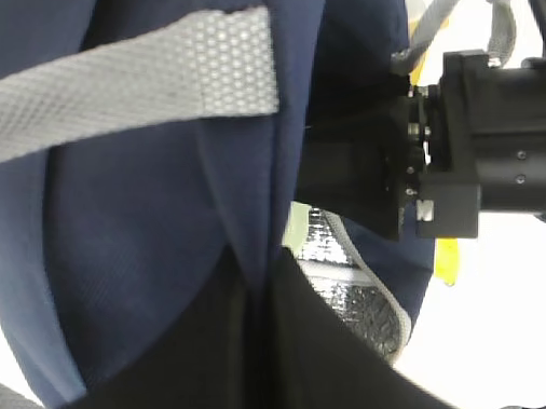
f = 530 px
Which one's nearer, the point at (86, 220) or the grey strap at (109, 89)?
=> grey strap at (109, 89)
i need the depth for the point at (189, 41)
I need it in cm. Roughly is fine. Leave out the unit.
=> 9
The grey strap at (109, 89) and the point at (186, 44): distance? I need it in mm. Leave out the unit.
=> 16
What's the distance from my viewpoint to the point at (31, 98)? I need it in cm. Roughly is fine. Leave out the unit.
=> 9
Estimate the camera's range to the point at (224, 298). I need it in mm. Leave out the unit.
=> 92
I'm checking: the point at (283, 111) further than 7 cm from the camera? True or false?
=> True.
